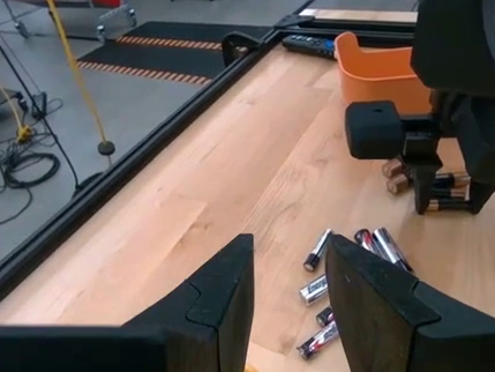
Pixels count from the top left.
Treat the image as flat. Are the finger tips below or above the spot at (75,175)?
The finger tips appear below the spot at (75,175) in the image.
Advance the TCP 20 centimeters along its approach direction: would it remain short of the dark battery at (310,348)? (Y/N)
N
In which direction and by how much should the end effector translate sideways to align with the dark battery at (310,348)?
Around 1 inch right.
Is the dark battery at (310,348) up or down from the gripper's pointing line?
You'd move down.
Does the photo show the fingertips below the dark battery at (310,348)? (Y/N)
N.
